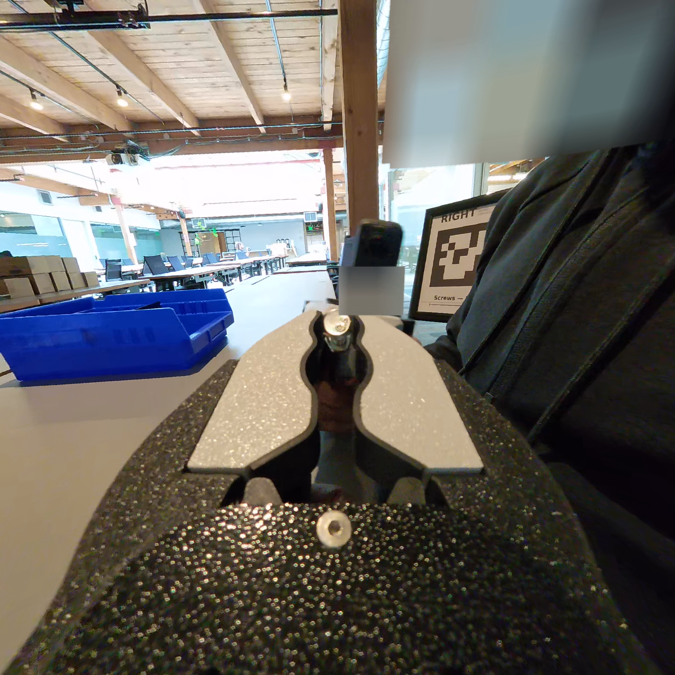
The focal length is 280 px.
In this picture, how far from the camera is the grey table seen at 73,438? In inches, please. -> 11.5 in.
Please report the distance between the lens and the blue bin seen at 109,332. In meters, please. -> 0.414 m.
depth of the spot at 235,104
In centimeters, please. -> 495.3 cm.
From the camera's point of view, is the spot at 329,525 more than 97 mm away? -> No.
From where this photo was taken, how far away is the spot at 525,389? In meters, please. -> 0.170 m.
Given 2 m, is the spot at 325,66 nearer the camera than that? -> No.
